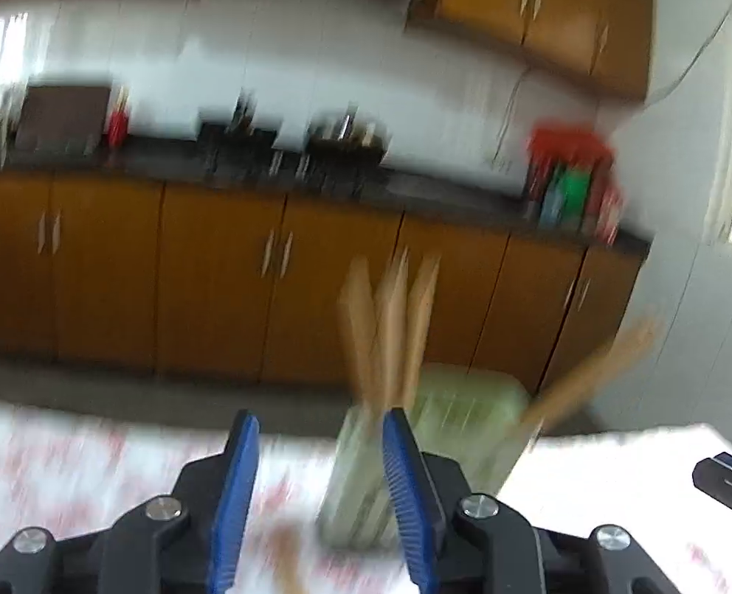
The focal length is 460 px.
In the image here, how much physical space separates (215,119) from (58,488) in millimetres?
1349

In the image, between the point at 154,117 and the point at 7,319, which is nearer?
the point at 7,319

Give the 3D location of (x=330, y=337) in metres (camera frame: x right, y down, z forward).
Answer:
(-0.122, 0.137, 1.544)

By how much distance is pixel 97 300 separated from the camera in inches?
51.05

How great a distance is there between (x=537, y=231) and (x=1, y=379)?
6.641 feet

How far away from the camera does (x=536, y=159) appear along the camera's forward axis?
1979mm

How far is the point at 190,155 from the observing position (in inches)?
61.38

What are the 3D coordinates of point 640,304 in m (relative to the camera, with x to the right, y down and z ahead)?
(1.229, 0.020, 1.760)

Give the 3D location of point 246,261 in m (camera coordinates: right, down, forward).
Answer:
(-0.372, -0.111, 1.379)

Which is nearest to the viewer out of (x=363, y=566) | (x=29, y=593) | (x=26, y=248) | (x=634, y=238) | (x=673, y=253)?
(x=29, y=593)

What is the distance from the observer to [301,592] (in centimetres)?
28.1

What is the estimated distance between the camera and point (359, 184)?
1.554m

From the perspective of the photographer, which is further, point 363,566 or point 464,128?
point 464,128

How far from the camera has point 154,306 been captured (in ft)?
4.450

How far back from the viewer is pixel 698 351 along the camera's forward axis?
1423 millimetres

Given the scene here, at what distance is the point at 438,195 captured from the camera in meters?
1.710

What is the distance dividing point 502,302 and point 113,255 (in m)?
1.365

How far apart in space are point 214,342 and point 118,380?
39.7 cm

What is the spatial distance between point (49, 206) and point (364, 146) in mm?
1077

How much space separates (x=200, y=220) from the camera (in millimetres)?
1297

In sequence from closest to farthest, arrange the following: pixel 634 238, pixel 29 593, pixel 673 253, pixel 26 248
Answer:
pixel 29 593 → pixel 26 248 → pixel 673 253 → pixel 634 238

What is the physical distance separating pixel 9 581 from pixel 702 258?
2001 mm

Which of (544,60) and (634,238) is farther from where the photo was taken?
(634,238)
